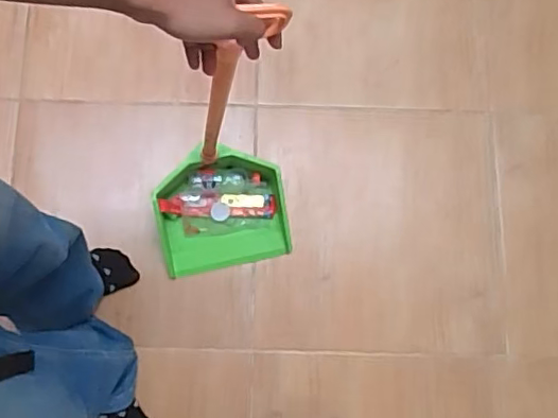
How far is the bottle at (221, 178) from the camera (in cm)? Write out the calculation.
Endpoints: (189, 179), (263, 182)
Real size ~ 15.3 cm
Apparent size = sqrt((263 - 189)**2 + (182 - 179)**2) = 74 px
Focal length ~ 610 px
Depth = focal length * real size / apparent size = 610 * 15.3 / 74 = 126.1 cm
